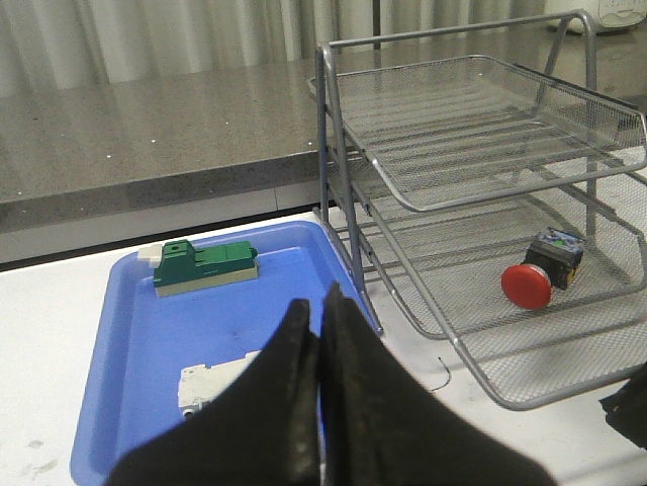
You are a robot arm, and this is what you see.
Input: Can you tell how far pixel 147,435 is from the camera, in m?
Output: 0.417 m
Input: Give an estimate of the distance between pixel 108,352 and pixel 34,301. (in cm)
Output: 19.2 cm
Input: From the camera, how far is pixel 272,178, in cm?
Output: 70.5 cm
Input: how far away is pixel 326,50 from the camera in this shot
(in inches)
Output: 19.4 in
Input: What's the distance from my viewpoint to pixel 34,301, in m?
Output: 0.599 m
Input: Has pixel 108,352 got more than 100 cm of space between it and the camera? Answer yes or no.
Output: No
